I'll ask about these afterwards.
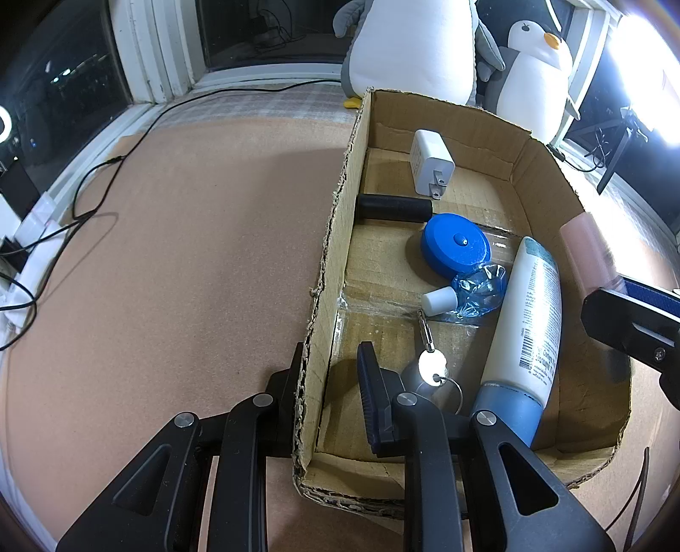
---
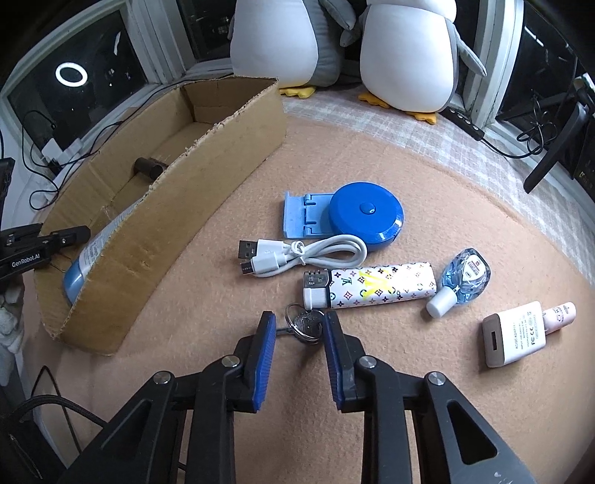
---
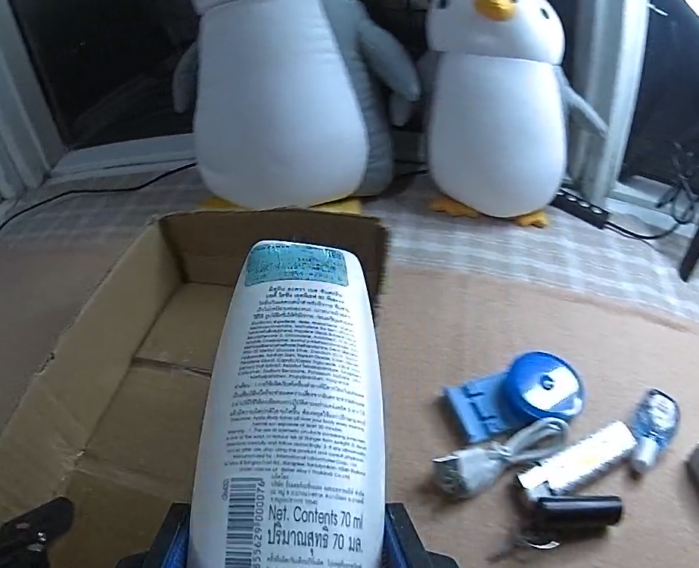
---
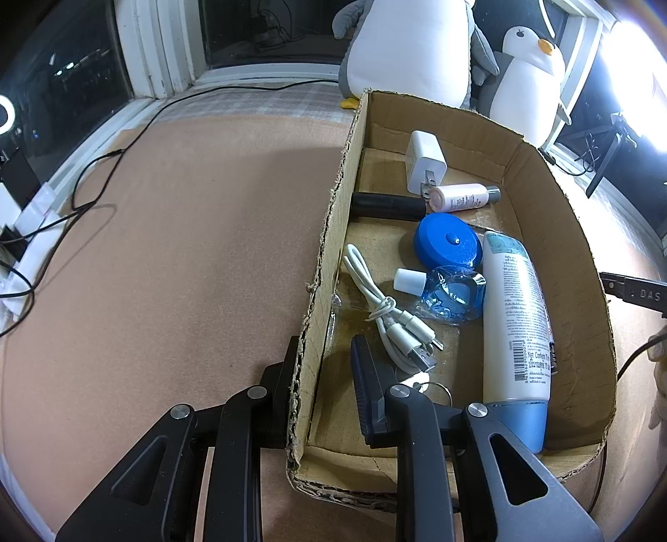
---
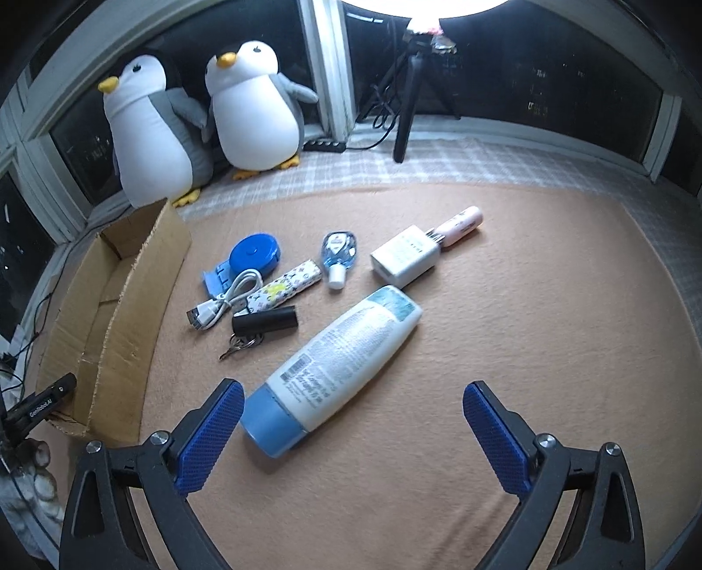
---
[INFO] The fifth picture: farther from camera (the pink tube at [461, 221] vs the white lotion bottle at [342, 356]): the pink tube
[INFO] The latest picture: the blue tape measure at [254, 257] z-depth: 23 cm
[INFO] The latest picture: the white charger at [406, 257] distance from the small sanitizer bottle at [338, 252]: 6 cm
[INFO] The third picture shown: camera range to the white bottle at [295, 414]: 10 cm
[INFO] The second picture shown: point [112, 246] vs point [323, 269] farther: point [323, 269]
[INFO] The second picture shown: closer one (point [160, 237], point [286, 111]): point [160, 237]
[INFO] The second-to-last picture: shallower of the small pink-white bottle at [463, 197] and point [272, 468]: point [272, 468]
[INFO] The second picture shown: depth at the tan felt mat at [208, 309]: 14 cm
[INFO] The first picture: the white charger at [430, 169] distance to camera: 17 cm
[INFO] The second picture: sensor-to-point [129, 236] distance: 10 cm
